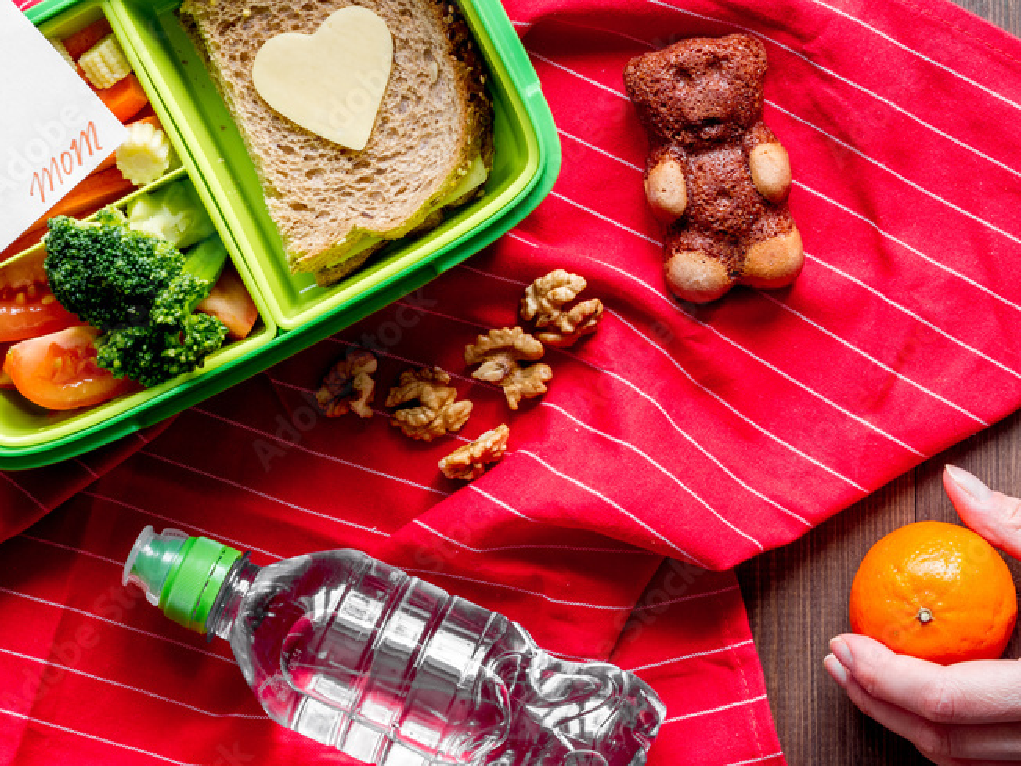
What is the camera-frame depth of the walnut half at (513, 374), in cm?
70.7
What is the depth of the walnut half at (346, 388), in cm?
70.2
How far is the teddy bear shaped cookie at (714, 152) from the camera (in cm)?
69.4
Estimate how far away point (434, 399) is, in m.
0.705
